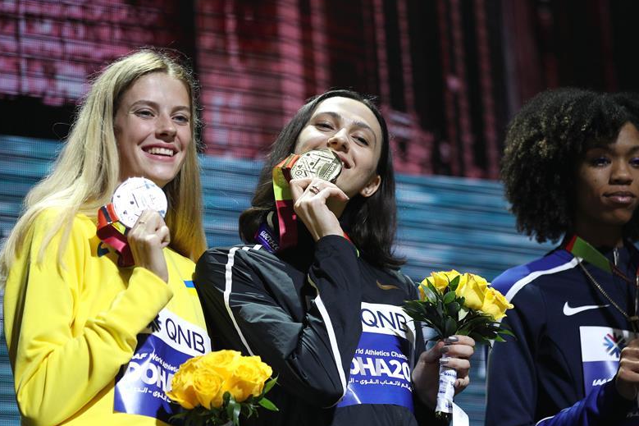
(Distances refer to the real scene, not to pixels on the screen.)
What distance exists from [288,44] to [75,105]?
49.5 inches

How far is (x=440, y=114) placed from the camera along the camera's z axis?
948 cm

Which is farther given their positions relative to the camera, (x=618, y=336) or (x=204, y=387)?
(x=618, y=336)

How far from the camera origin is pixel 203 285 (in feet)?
20.8

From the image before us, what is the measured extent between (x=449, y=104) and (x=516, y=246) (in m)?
0.73

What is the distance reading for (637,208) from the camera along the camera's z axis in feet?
28.9

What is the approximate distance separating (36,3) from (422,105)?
2016 millimetres

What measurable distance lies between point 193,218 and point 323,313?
3.70 ft

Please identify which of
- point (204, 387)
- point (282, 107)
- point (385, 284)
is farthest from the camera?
point (282, 107)

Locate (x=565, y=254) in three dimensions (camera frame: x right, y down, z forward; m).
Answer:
(0.94, 0.16, 7.91)

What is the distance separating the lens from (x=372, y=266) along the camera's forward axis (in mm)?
7061

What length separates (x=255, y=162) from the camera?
340 inches

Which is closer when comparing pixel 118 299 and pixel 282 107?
pixel 118 299

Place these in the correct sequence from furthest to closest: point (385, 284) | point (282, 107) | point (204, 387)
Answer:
1. point (282, 107)
2. point (385, 284)
3. point (204, 387)

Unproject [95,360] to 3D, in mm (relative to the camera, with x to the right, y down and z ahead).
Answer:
(-591, 390, 5450)

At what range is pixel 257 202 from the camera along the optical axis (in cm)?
699

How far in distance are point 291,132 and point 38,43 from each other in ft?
4.34

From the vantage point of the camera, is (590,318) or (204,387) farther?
(590,318)

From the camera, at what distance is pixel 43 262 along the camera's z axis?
19.1 ft

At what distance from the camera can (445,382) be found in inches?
242

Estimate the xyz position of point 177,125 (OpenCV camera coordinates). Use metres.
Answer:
(-0.47, -0.29, 6.83)

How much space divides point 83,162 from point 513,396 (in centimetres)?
176

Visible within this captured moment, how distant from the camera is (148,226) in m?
5.92
